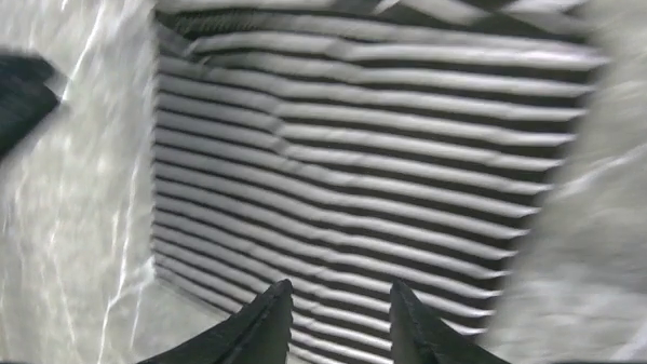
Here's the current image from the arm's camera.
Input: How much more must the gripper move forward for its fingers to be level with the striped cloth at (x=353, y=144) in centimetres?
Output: Estimated 9.4cm.
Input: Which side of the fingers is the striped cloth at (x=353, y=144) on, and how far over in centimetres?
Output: 0.4cm right, approximately.
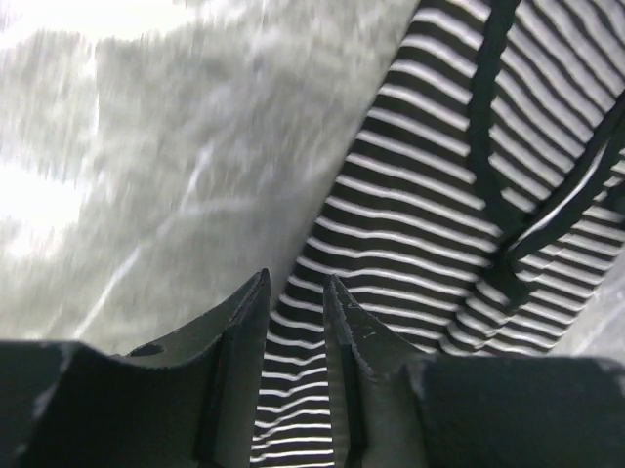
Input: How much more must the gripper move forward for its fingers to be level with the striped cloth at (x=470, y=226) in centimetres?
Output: Estimated 4.6cm.
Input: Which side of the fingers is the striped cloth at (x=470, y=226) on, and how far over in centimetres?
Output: 8.6cm right, approximately.
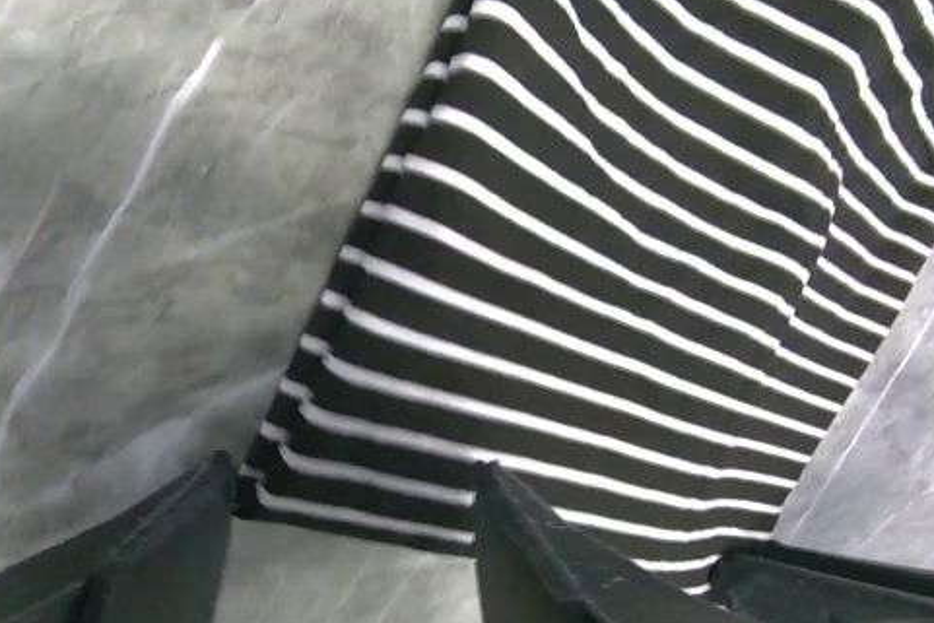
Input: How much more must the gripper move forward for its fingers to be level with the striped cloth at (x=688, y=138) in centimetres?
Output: Estimated 8.4cm.
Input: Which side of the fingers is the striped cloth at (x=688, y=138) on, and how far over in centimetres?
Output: 8.1cm right, approximately.
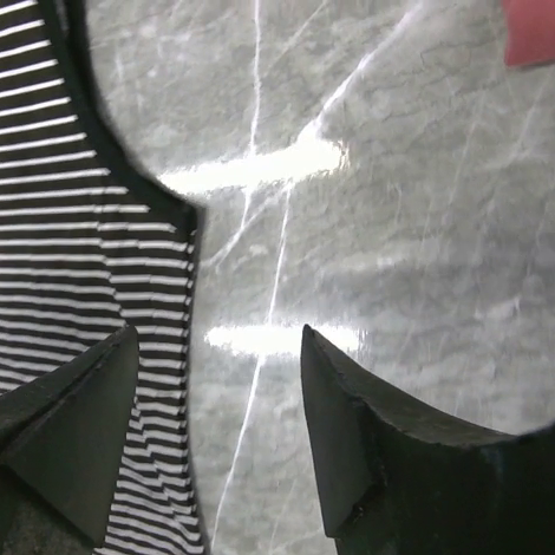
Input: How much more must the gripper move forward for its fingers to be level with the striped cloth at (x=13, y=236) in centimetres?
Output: Estimated 12.7cm.
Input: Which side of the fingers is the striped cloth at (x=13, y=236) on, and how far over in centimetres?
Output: 13.5cm left, approximately.
